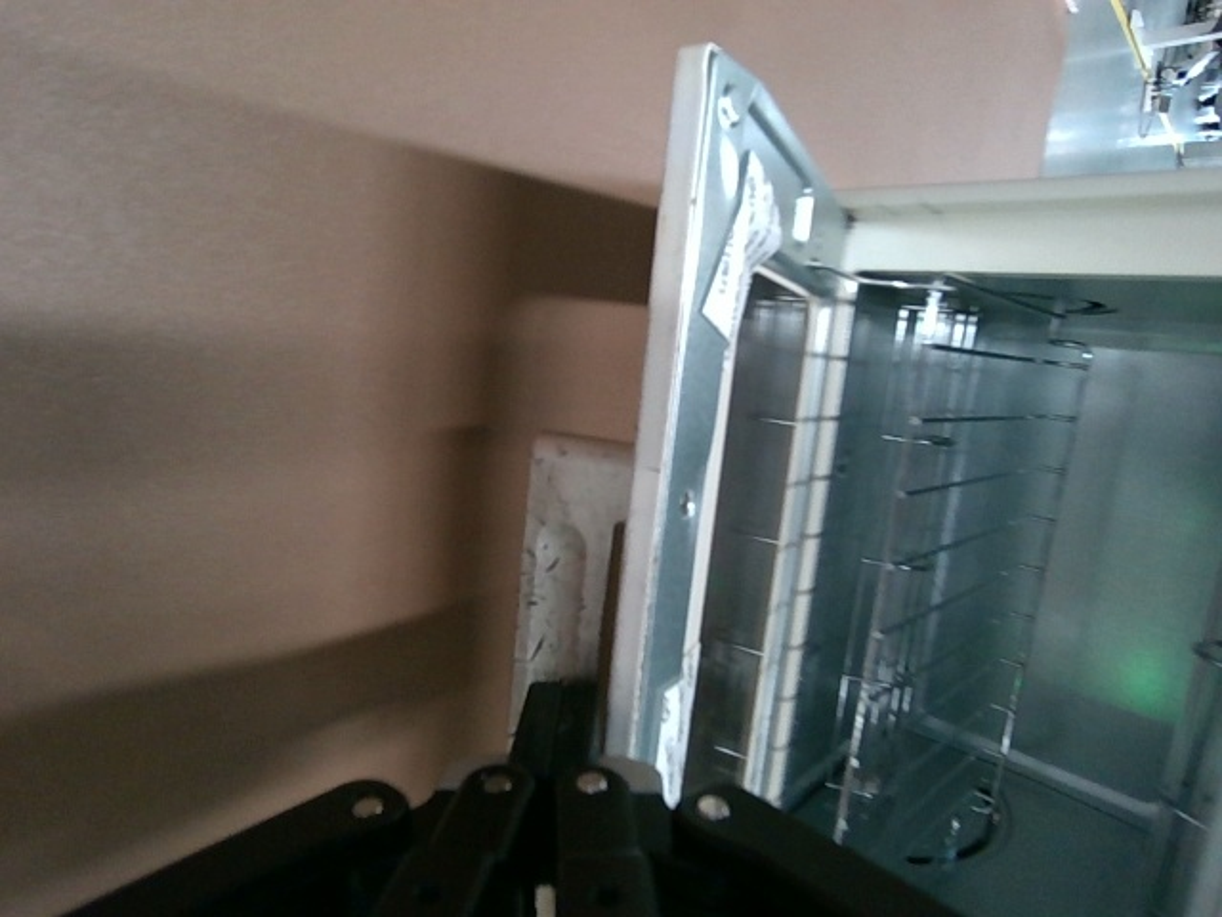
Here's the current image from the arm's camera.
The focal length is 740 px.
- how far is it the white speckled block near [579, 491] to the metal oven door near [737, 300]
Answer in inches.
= 2.0
